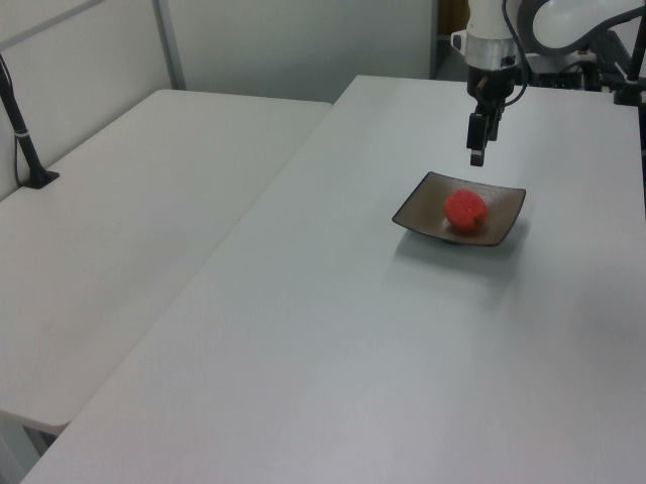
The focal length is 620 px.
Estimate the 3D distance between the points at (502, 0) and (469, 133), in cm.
20.8
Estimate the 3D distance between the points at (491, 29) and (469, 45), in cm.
4.6
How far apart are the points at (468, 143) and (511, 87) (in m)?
0.11
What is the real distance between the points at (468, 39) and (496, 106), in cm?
13.6
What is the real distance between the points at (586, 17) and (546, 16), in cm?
5.0
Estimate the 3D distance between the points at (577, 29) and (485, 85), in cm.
19.3
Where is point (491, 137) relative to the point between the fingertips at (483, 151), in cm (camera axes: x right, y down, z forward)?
2.0, -2.9, 2.6
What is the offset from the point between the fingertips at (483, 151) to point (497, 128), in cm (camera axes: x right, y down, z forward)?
2.6, -4.3, 1.0
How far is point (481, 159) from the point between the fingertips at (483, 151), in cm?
5.2
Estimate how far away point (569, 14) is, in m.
0.79
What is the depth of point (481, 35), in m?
0.93
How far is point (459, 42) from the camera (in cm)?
100.2
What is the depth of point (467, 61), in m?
0.97
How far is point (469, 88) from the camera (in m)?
1.00
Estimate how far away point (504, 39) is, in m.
0.92
